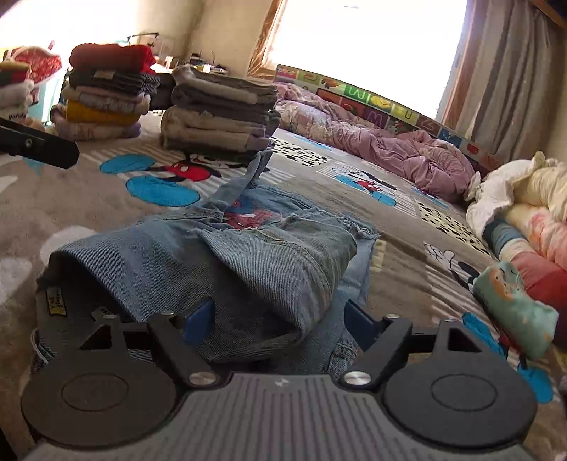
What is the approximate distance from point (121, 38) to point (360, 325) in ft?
6.921

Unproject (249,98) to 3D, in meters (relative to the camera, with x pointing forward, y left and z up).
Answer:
(0.507, 0.065, 0.304)

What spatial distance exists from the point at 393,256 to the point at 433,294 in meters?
0.090

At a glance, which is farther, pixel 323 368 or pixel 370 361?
pixel 323 368

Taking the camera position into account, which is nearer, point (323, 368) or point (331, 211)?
point (323, 368)

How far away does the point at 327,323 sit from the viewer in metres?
0.189

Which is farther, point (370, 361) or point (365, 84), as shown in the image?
point (365, 84)

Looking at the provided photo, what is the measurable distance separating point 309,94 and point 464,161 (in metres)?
1.058

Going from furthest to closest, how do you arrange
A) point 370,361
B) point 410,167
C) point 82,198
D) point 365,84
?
1. point 365,84
2. point 410,167
3. point 82,198
4. point 370,361

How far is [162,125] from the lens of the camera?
0.491m

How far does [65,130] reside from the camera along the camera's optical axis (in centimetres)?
38.6

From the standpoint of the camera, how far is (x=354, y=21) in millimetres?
1362

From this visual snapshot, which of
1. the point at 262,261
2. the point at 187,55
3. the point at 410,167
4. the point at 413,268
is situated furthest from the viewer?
the point at 187,55

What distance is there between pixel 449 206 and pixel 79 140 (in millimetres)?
1386

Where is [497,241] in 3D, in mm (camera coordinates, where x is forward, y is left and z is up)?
(633, -695, -5)

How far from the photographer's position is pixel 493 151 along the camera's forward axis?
4.081 ft

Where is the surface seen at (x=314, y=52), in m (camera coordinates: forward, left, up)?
(1.559, -0.250, 1.358)

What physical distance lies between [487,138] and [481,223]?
1015 millimetres

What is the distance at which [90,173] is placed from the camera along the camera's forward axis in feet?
1.043

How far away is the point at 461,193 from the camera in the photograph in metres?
1.138

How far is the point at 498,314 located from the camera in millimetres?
297

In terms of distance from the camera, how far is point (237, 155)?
0.545 m

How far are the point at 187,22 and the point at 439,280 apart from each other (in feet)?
8.497
